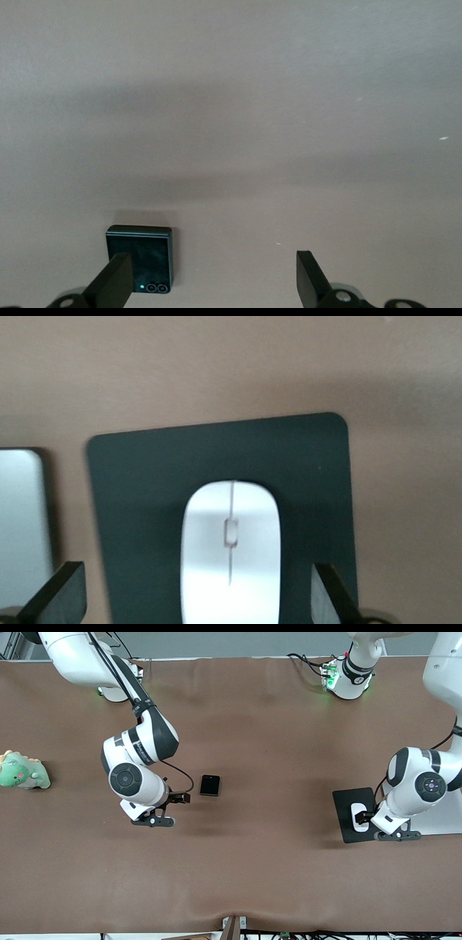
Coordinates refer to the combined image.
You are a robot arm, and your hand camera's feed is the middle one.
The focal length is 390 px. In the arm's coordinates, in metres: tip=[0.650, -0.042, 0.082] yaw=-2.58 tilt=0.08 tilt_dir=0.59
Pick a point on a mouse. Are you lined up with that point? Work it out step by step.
Mouse: pixel (230, 566)
Going straight down, the gripper lands at: (214, 532)
Gap right in the picture ≈ 0.009 m
Gap up in the picture ≈ -0.021 m
Picture right, in the arm's axes = (cos(yaw), sin(yaw)) = (cos(-2.58), sin(-2.58)) = (-0.846, -0.533)
Picture up, in the arm's axes = (-sin(yaw), cos(yaw)) = (0.533, -0.846)
Move = gap right · picture right + gap up · picture up = 0.009 · (-0.846, -0.533) + (-0.021) · (0.533, -0.846) = (-0.019, 0.013) m
Target = tip + move = (0.650, -0.042) + (-0.019, 0.013) = (0.631, -0.029) m
Length of the move = √((-0.019)² + 0.013²) = 0.023 m
Lined up (within 0.02 m)? 0.023 ≥ 0.02, so no
